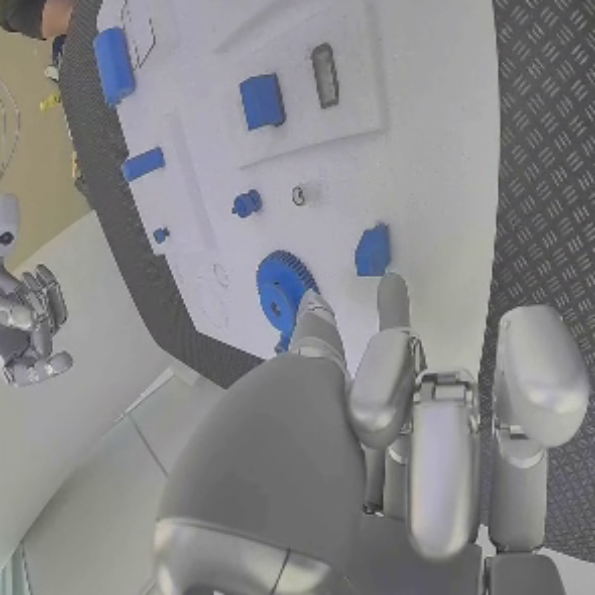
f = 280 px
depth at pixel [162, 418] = 59.9 inches
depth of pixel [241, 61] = 5.9 inches
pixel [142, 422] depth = 60.6 inches
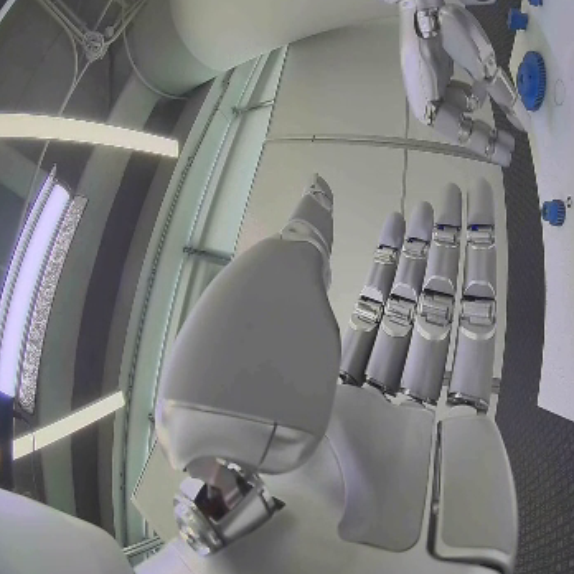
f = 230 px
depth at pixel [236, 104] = 71.8 inches
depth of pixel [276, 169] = 56.2 inches
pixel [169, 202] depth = 64.1 inches
